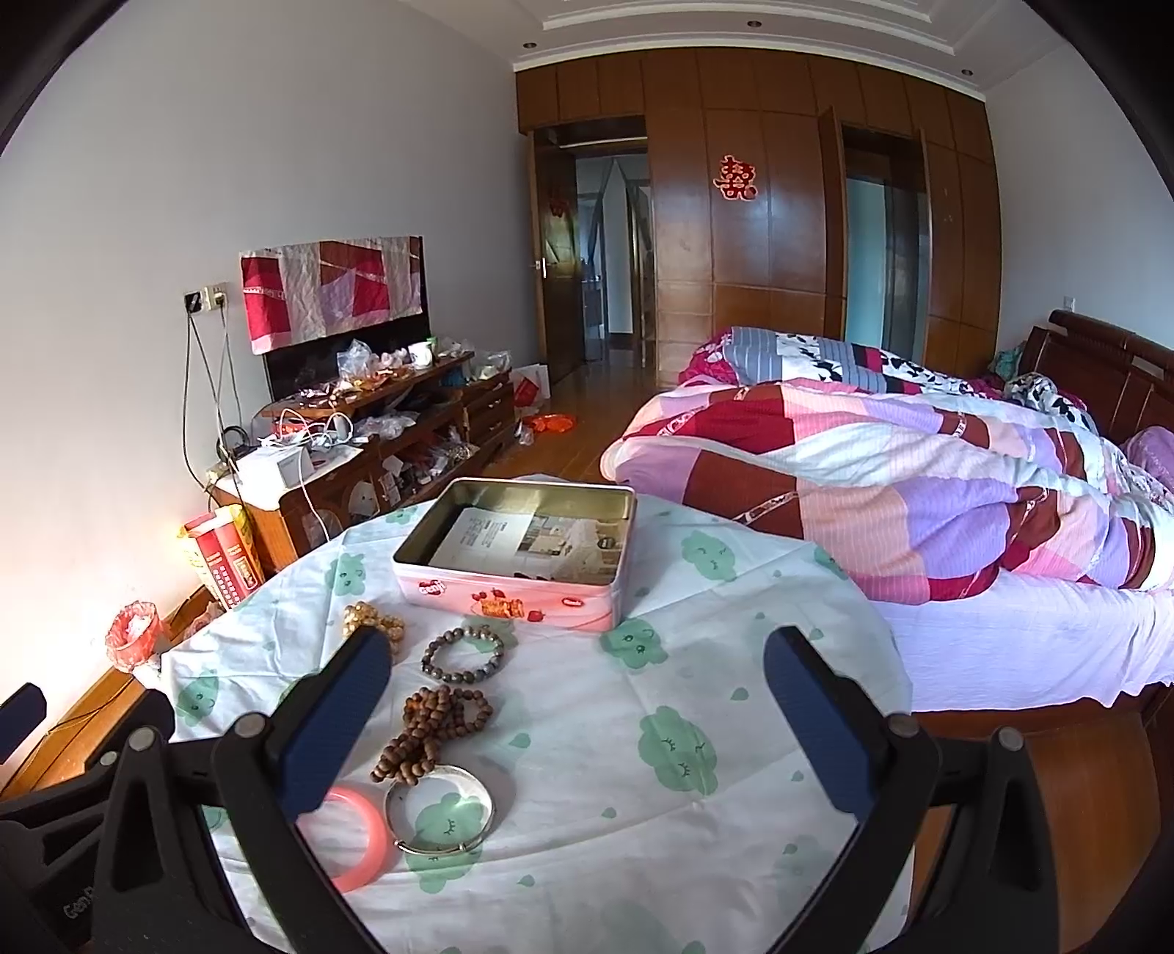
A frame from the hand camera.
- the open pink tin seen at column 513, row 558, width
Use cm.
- 20.6 cm
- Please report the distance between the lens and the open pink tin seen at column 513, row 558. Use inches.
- The open pink tin seen at column 513, row 558 sits about 17.1 in away.
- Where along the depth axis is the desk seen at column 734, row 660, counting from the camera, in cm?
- Looks like 30.3 cm.
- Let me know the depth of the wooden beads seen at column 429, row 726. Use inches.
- Approximately 9.9 in.
